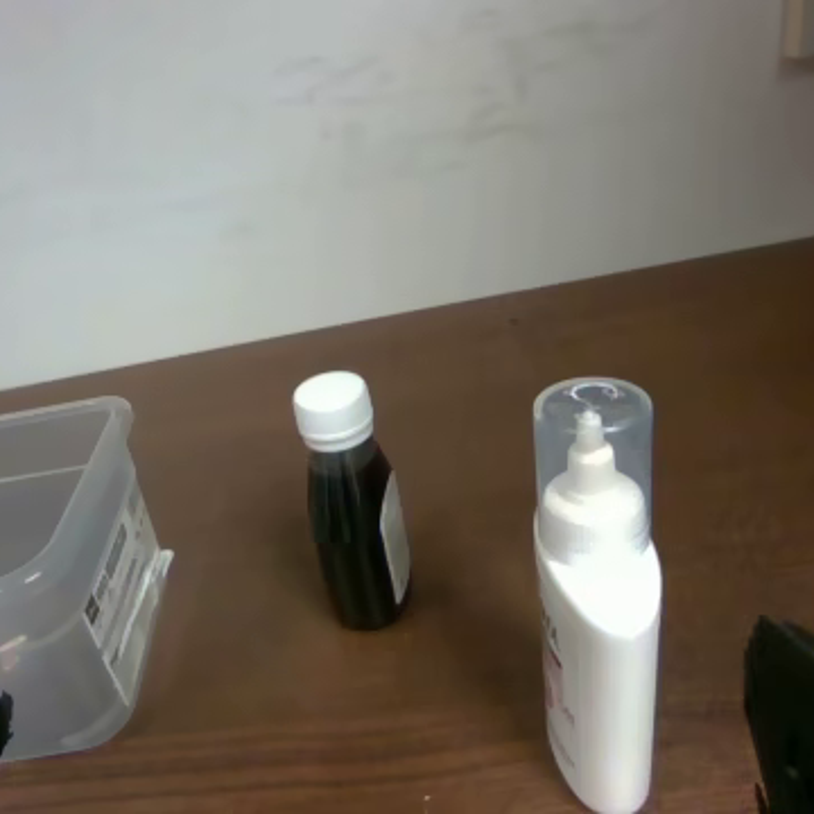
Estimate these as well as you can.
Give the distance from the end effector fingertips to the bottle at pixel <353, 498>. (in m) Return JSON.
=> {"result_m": 0.201}
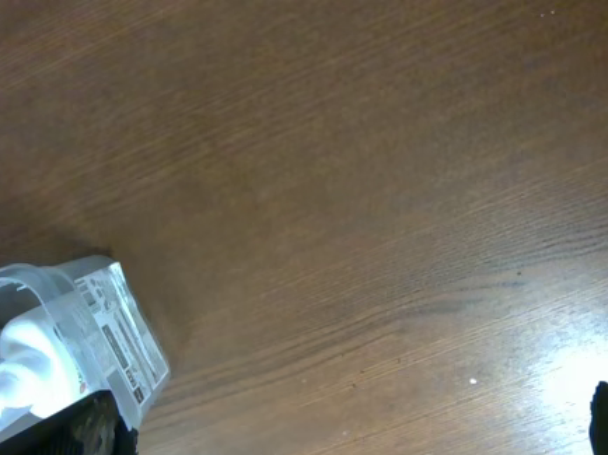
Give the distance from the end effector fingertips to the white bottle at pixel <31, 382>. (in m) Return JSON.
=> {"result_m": 0.226}
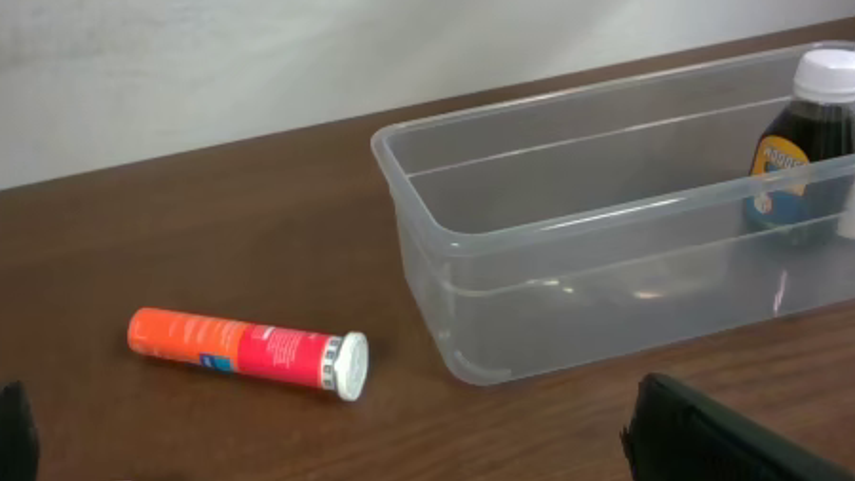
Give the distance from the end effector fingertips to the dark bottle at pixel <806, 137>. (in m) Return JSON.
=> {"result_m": 0.368}
